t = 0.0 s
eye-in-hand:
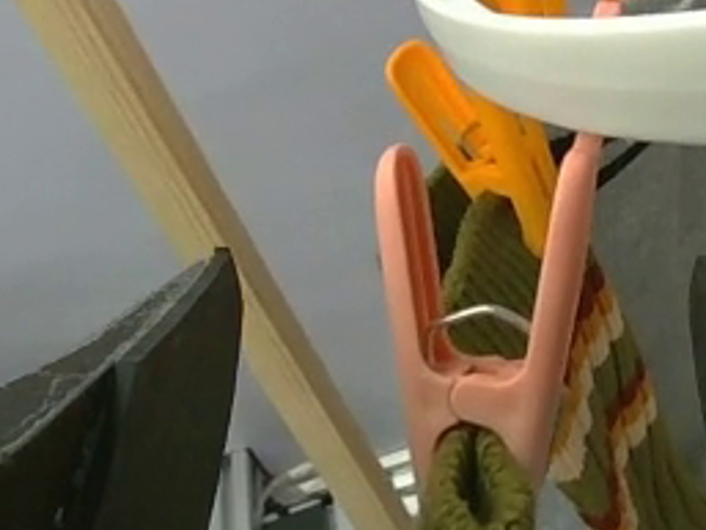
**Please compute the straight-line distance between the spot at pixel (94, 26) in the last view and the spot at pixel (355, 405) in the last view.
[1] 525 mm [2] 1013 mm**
1

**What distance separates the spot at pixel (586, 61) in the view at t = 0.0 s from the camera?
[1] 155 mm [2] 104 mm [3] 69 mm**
1

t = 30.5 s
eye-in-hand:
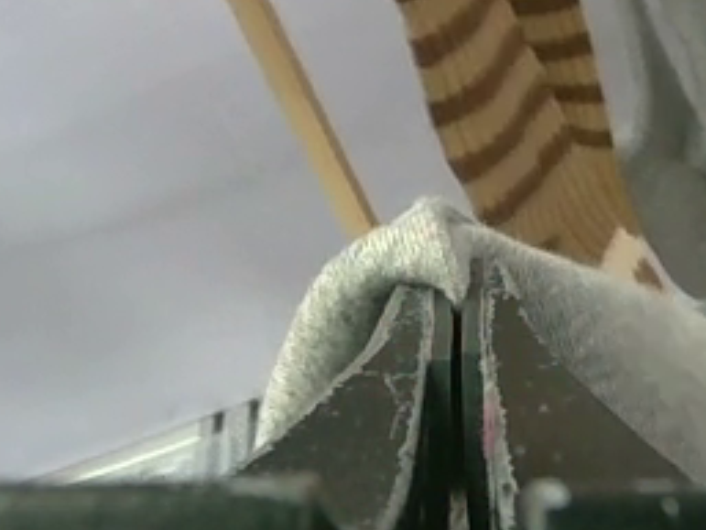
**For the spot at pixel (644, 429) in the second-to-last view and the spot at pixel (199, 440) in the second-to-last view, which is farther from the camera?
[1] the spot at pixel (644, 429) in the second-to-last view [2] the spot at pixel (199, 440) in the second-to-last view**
1

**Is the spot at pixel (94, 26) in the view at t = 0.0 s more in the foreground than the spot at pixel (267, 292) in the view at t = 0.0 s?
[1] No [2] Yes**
2

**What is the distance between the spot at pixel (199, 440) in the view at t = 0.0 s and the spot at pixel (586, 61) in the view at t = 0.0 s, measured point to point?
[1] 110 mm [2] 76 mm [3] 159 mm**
2

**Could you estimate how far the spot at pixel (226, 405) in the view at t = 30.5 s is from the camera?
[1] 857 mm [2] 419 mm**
1

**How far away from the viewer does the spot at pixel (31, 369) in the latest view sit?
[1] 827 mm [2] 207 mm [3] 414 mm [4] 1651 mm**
1

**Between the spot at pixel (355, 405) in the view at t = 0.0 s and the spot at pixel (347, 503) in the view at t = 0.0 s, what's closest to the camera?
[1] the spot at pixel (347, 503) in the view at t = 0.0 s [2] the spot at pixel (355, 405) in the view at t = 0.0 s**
1

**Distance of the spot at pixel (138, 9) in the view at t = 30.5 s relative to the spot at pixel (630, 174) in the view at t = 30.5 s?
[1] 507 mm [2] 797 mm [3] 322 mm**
3

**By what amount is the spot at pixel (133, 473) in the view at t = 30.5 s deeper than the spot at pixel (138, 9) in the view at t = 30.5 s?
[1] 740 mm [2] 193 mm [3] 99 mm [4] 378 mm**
2

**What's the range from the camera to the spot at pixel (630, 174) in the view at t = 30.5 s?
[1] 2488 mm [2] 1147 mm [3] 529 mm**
3

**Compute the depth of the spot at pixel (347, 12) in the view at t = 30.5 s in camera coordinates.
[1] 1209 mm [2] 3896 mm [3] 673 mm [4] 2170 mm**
3

